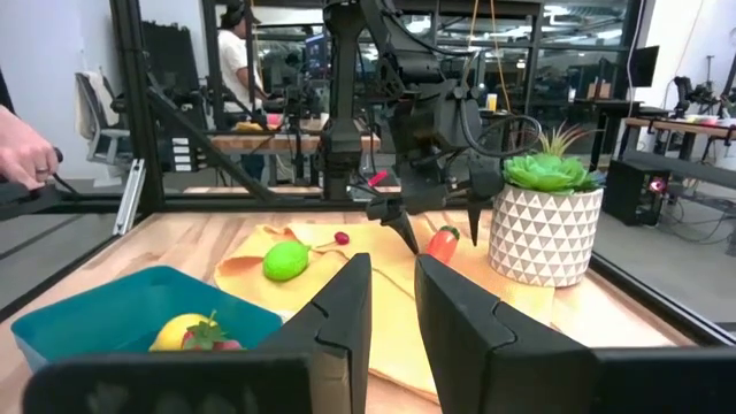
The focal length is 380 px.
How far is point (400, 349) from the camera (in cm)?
35.3
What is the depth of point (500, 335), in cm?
6.3
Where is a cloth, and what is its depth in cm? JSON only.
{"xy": [399, 363], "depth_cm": 33.2}
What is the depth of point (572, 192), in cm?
45.2
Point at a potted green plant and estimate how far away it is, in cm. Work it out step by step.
Pixel: (550, 197)
Endpoints: (498, 194), (599, 214)
Span in the image = √((599 - 498)² + (214 - 194)²) = 103 px
Physical span ≈ 12.4 cm
Distance = focal length · physical span / span in the image = 380 · 12.4 / 103 = 45.7 cm
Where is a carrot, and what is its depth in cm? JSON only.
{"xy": [443, 243], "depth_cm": 53.0}
